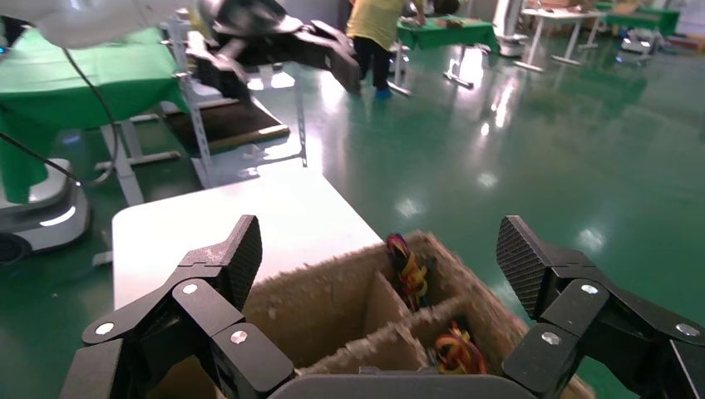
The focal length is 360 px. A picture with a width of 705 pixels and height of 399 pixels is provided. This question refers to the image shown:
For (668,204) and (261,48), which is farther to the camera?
(668,204)

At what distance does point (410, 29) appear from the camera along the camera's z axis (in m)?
3.00

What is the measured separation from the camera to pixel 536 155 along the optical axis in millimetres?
2468

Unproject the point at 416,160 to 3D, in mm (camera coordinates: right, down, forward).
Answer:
(416, -292, 2476)

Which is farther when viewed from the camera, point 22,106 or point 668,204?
point 668,204

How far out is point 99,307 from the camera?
1386 millimetres

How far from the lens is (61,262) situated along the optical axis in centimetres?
159.3

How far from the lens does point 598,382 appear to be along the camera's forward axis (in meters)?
1.20

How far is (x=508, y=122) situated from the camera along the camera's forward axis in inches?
114.89

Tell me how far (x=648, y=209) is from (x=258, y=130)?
2.13 m

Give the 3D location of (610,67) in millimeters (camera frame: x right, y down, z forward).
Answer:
(2933, -1561, 4119)

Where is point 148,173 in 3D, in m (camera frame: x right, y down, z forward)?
(-1.318, -0.194, 2.301)

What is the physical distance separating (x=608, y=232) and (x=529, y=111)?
1595 mm

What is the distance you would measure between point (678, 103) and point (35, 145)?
174.66 inches

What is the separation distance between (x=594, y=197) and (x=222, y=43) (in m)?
2.29

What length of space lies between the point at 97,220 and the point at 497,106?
3.07 m

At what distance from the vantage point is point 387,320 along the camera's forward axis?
1.471 ft

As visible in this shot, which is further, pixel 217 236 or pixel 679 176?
pixel 679 176

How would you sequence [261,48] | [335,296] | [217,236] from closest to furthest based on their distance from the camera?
[261,48] < [335,296] < [217,236]

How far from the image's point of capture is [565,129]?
279.2 cm

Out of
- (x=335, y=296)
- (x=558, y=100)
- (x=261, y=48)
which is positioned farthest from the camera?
(x=558, y=100)

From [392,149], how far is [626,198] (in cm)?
144.5

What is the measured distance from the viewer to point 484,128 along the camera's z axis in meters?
2.86
